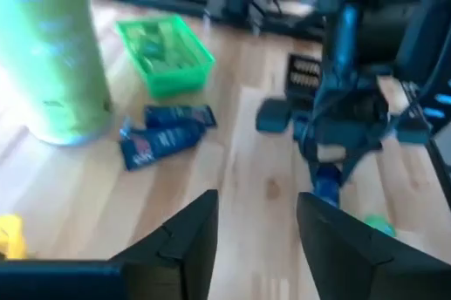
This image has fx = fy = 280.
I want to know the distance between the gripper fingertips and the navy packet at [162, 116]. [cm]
31.3 centimeters.

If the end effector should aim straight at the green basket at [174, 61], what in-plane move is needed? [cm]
10.5 centimeters to the left and 4.9 centimeters up.

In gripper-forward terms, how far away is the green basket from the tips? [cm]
37.8 centimeters.

